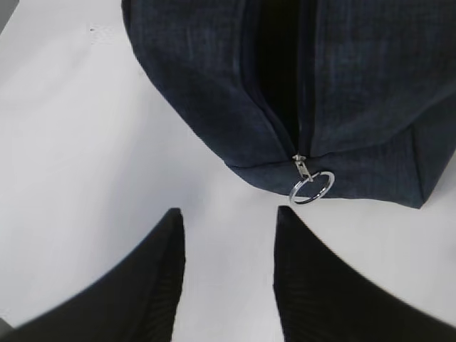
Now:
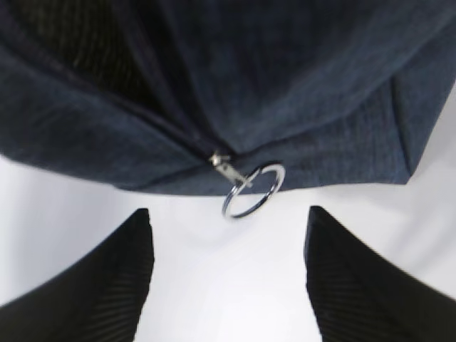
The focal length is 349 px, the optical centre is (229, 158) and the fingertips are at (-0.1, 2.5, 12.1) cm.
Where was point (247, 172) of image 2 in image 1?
[311, 172]
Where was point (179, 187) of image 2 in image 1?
[265, 173]
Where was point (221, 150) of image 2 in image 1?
[302, 152]
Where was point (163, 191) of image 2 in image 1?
[254, 175]
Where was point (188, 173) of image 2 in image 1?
[275, 164]
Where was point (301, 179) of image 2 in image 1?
[344, 187]
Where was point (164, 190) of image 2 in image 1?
[255, 174]
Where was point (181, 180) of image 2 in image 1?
[270, 168]
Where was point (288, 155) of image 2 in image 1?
[340, 166]
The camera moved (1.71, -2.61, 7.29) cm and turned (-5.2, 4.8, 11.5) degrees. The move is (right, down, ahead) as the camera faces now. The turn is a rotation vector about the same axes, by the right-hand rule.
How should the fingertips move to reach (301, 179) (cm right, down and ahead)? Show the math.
In image 1: (344, 187)
Lens distortion: small
Corrected for the turn = (344, 187) rotated by (5.2, -4.8, -11.5) degrees = (313, 135)
Disparity in y = 135 - 179 = -44 px
Pixels from centre = 135 - 158 = -23 px
Depth = (focal length · move down - pixels from centre · move ahead) / disparity = (349 · (-2.61) - (-23) · 7.29) / (-44) = (-910.89 - (-167.67)) / (-44) = -743.22 / (-44) = 16.9 cm
Right of the camera = (x - centre x) · depth / focal length = (301 - 229) · 16.9 / 349 = 3.5 cm
Down from the camera = (y - centre y) · depth / focal length = (179 - 158) · 16.9 / 349 = 1.0 cm
From the fingertips = (right, down, depth) - fingertips = (3.5, 1.0, 16.9) - (-0.1, 2.5, 12.1) = (3.6, -1.5, 4.8) cm
If I closed now, would that point be between the fingertips? no
